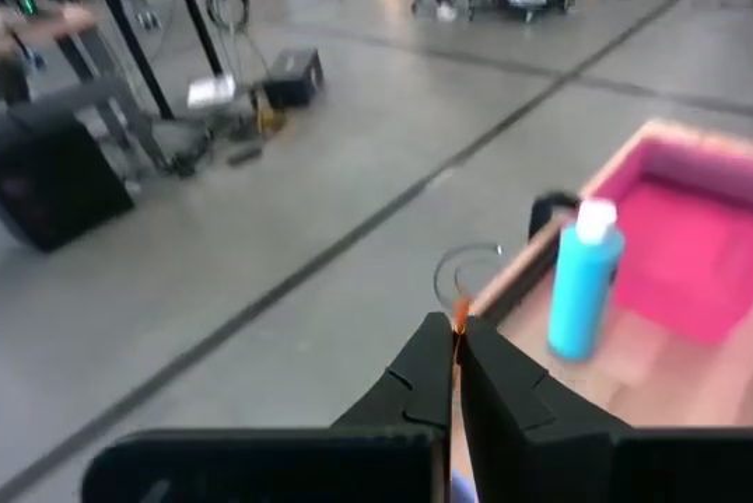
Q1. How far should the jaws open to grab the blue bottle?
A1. 0.044 m.

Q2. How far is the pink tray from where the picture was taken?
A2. 0.580 m.

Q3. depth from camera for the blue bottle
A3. 0.355 m.

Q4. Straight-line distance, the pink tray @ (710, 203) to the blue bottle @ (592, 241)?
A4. 0.336 m.

